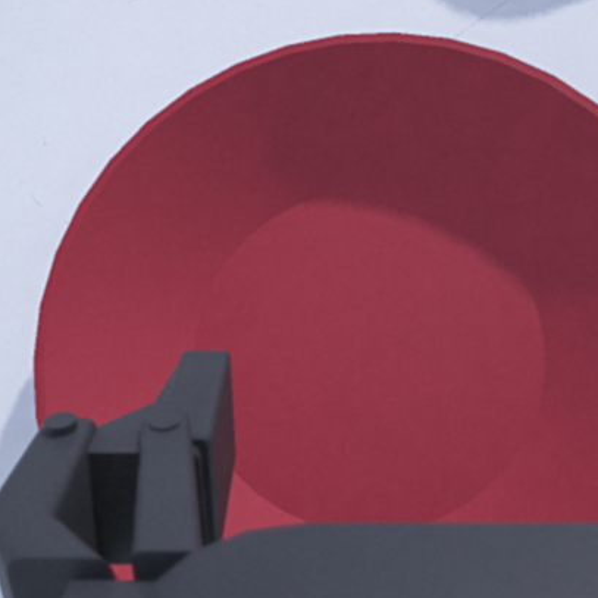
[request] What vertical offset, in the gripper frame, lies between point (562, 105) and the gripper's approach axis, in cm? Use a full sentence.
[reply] From the hand camera's perspective, point (562, 105) is offset from the gripper centerline by 4.6 cm up.
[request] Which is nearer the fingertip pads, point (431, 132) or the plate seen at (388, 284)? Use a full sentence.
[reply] Of point (431, 132) and the plate seen at (388, 284), the one the claw is nearest to is the plate seen at (388, 284).
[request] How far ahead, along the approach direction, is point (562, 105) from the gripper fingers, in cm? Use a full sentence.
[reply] Along where the gripper points, the separation between its tips and point (562, 105) is 8.3 cm.
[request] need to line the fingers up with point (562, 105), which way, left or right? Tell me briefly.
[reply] To grasp point (562, 105), the jaws have to slide right.
